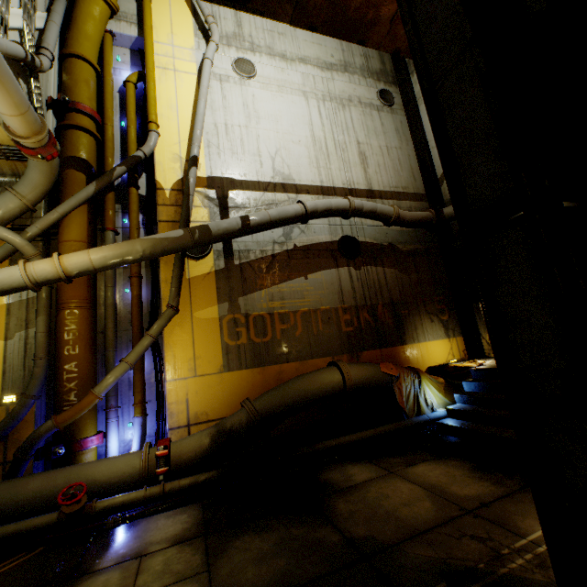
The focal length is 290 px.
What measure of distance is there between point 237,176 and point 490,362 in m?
8.83

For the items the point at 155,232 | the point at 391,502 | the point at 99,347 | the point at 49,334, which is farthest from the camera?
the point at 155,232

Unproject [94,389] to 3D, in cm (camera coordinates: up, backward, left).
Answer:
(-190, -582, 396)

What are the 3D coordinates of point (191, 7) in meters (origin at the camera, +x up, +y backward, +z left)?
(9.41, -9.67, 3.37)

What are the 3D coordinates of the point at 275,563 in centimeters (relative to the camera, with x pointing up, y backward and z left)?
(-288, -313, 19)

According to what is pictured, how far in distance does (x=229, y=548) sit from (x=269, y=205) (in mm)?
7780

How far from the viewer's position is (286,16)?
17.7 feet

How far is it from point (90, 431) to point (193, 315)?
3131 millimetres

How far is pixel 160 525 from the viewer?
4.28m

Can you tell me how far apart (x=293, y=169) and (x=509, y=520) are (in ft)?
30.5

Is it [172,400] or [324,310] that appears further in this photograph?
[324,310]

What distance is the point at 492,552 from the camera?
2.85m

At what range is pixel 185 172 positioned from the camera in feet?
26.9

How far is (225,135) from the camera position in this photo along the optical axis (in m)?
8.92

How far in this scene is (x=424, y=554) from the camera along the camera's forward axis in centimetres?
296

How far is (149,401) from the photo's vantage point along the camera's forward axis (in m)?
6.98

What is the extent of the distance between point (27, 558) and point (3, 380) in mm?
3483

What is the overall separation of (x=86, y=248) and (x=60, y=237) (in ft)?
1.84

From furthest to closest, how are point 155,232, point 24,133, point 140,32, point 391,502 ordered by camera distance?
point 140,32 > point 155,232 > point 24,133 > point 391,502

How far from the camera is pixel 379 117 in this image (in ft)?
37.3

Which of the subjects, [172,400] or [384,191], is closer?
[172,400]

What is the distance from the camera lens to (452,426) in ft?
20.3

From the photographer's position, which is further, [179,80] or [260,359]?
[179,80]
